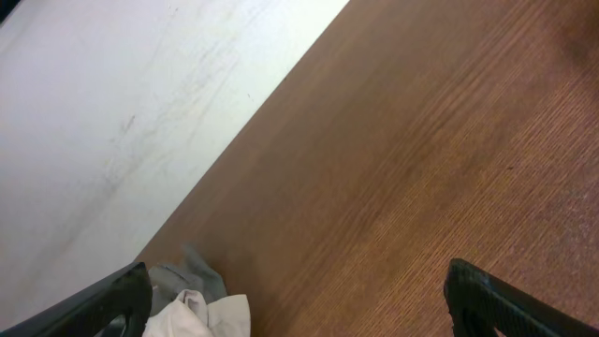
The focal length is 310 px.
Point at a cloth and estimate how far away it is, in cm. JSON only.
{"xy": [190, 318], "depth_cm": 27.1}
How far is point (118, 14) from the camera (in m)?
0.482
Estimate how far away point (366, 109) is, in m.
0.384
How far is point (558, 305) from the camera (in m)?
0.167
